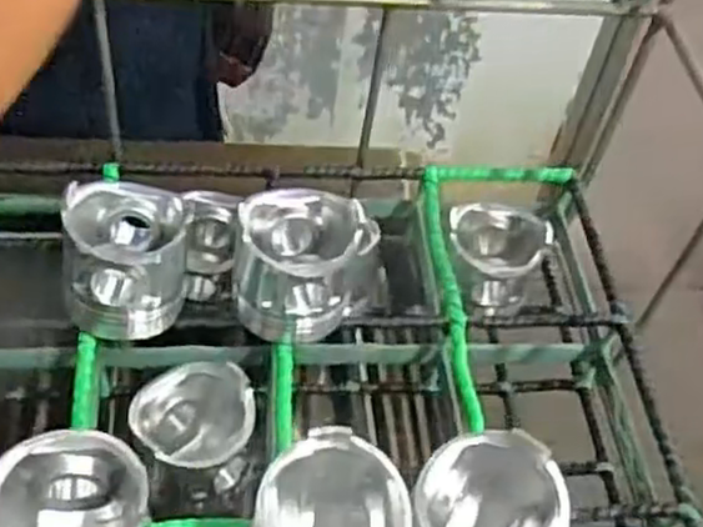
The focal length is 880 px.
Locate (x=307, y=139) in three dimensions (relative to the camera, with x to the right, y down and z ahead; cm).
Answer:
(-7.0, -19.8, 141.1)

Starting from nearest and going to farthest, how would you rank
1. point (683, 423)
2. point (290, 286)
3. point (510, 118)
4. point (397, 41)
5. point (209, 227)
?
point (290, 286)
point (209, 227)
point (397, 41)
point (510, 118)
point (683, 423)

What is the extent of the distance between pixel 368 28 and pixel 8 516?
980 mm

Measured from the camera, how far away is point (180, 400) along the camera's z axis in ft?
2.032

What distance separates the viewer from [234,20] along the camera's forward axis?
776 mm

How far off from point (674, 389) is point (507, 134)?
67.1 cm

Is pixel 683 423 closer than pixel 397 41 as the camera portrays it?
No

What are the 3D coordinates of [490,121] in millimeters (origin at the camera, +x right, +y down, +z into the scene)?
(228, -233, 1463)

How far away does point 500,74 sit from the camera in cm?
140.5

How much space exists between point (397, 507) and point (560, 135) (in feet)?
3.750

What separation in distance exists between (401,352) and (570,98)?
905mm

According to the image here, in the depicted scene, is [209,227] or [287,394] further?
[209,227]

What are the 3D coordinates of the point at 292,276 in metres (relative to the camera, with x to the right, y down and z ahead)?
(-0.038, 0.009, 0.577)

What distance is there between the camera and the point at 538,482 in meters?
0.496

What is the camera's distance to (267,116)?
4.529 ft

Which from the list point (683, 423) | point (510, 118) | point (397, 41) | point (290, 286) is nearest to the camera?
point (290, 286)

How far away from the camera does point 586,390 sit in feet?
2.383

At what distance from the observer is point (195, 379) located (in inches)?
24.81

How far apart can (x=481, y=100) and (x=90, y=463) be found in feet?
3.573

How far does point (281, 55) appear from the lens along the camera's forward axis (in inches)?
51.92

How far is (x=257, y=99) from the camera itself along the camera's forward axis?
1.358 meters

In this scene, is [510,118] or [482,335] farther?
[510,118]

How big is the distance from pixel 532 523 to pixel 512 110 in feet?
3.466
